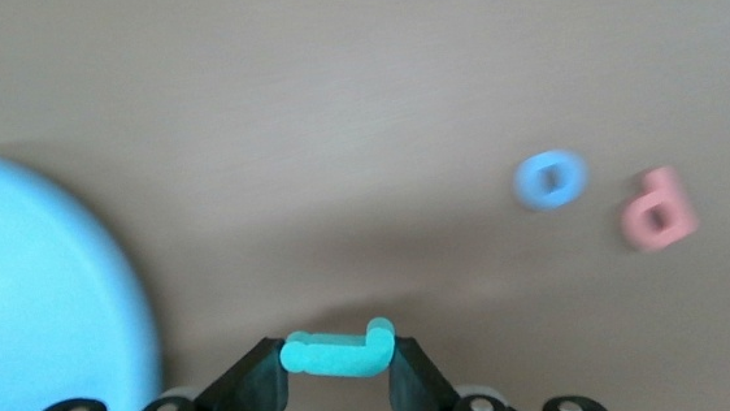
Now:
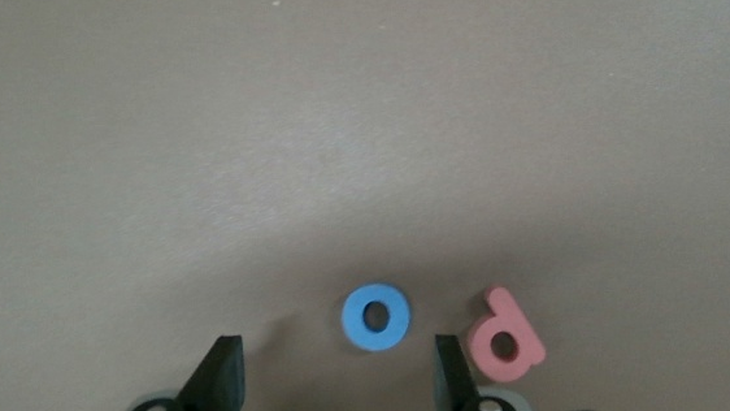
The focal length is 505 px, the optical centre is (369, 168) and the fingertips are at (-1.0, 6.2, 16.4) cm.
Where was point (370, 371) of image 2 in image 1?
[538, 227]
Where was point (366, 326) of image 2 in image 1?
[539, 187]
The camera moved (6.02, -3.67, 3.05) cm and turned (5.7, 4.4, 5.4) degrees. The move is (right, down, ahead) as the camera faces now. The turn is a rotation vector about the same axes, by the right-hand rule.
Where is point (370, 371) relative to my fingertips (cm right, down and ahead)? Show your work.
Match in image 1: (538, 227)
Lens distortion: small
Corrected for the turn = (538, 227) rotated by (-5.7, -4.4, -5.4) degrees = (505, 262)
Shift in x = 505 − 370 = 135 px
Pixels from centre = 505 − 369 = 136 px
Depth = (focal length × move right − pixels from centre × move ahead) ÷ shift = (505 × 6.02 − 136 × 3.05) ÷ 135 = (3040.1 − 414.8) ÷ 135 = 2625.3 ÷ 135 = 19.4 cm
Right of the camera = (x − centre x) × depth ÷ focal length = (370 − 369) × 19.4 ÷ 505 = 0.0 cm
Down from the camera = (y − centre y) × depth ÷ focal length = (371 − 168) × 19.4 ÷ 505 = 7.8 cm
From the fingertips = (right, down, depth) − fingertips = (0.0, 7.8, 19.4) − (-1.0, 6.2, 16.4) = (1.0, 1.6, 3.0) cm
Is that point where the fingertips would close? no
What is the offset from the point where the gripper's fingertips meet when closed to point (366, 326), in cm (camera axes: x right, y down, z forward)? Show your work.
Match in image 1: (539, 187)
Lens distortion: small
Corrected for the turn = (539, 187) rotated by (-5.7, -4.4, -5.4) degrees = (501, 223)
Shift in x = 501 − 366 = 135 px
Pixels from centre = 501 − 369 = 132 px
Depth = (focal length × move right − pixels from centre × move ahead) ÷ shift = (505 × 6.02 − 132 × 3.05) ÷ 135 = (3040.1 − 402.6) ÷ 135 = 2637.5 ÷ 135 = 19.5 cm
Right of the camera = (x − centre x) × depth ÷ focal length = (366 − 369) × 19.5 ÷ 505 = -0.1 cm
Down from the camera = (y − centre y) × depth ÷ focal length = (326 − 168) × 19.5 ÷ 505 = 6.1 cm
From the fingertips = (right, down, depth) − fingertips = (-0.1, 6.1, 19.5) − (-1.0, 6.2, 16.4) = (0.9, -0.1, 3.1) cm
Is that point where the fingertips would close? no
